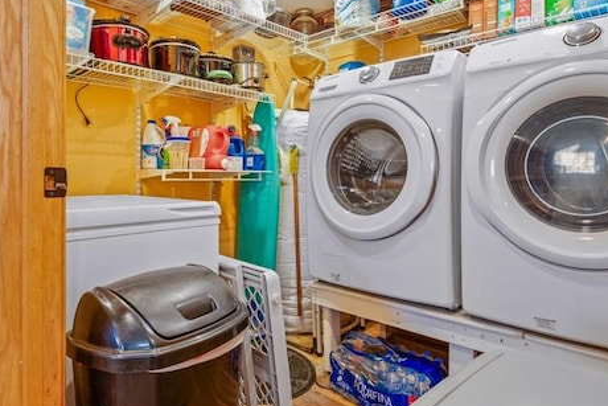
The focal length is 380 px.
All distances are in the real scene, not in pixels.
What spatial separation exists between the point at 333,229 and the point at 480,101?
2.43 ft

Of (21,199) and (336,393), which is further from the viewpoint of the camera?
(336,393)

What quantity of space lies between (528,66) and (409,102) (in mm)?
388

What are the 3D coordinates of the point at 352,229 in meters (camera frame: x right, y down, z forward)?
(0.19, 0.10, 1.54)

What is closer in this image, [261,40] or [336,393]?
[336,393]

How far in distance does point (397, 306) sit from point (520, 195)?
598mm

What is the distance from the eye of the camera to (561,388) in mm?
858

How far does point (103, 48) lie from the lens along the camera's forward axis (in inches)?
55.6

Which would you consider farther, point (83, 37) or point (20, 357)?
point (83, 37)

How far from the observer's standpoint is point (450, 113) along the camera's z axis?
137 cm

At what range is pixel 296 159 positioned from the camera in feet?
7.69

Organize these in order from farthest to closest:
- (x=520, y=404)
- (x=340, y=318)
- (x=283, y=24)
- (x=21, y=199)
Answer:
(x=283, y=24) → (x=340, y=318) → (x=520, y=404) → (x=21, y=199)

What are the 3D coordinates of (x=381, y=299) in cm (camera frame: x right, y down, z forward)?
(31, 38, 158)

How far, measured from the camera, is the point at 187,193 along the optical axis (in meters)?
2.06

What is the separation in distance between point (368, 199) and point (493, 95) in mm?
627

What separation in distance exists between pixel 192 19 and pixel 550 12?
1.72 metres

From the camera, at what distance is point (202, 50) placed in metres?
2.12

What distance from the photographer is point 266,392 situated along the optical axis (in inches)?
53.7

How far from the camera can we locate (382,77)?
1.54m

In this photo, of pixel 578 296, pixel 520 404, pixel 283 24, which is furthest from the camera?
pixel 283 24

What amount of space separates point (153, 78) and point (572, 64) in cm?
151

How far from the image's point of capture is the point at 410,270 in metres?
1.45

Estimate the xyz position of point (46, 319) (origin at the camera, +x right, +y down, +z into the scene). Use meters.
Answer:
(-0.44, 0.20, 0.65)
